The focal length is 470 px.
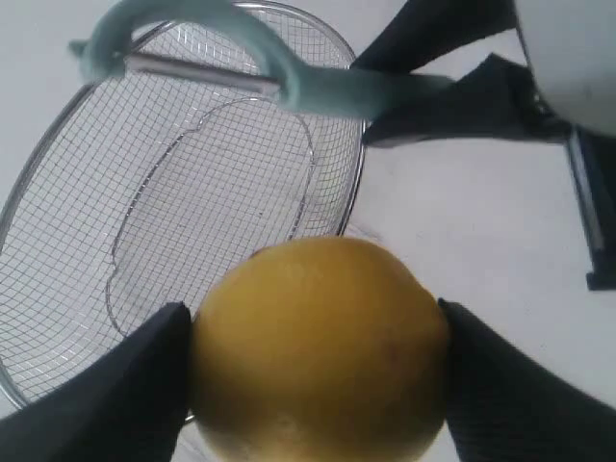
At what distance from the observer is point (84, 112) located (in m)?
0.327

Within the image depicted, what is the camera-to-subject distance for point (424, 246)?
325 millimetres

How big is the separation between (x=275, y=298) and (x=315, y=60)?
27.5 cm

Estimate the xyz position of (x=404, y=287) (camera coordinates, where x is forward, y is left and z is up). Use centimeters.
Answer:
(10.5, -2.2, -1.7)

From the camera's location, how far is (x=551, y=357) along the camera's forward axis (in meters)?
0.286

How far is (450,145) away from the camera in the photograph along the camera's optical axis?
1.157ft

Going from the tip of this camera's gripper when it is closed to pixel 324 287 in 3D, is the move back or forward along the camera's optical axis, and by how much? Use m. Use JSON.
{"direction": "back", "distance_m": 0.022}

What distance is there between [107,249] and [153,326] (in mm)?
259

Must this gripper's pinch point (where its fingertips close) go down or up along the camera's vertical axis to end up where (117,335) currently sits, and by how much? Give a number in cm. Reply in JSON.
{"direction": "down", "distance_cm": 5.3}

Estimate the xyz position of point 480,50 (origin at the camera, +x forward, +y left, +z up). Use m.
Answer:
(0.378, -0.137, 0.126)

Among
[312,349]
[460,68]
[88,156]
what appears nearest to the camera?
[312,349]

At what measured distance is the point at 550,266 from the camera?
30.8cm

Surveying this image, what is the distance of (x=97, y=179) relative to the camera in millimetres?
341

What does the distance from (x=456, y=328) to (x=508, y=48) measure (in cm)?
33.1

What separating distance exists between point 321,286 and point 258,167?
0.865 feet

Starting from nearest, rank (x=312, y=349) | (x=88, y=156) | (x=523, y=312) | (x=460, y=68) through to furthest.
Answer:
(x=312, y=349) < (x=523, y=312) < (x=88, y=156) < (x=460, y=68)

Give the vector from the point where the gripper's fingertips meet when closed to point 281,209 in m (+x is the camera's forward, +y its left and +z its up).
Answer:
(0.221, 0.020, 0.032)

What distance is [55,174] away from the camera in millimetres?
321

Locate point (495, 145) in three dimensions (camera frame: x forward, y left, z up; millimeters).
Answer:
(348, -137, 46)

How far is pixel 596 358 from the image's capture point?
0.282 m

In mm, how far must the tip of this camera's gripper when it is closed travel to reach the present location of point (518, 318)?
224

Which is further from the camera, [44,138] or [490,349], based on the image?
[44,138]

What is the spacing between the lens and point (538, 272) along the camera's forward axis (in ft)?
1.008

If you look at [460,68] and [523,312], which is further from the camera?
[460,68]

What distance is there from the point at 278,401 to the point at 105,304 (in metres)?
0.288

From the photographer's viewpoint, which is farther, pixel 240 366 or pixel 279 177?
pixel 279 177

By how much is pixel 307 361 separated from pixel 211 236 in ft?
0.844
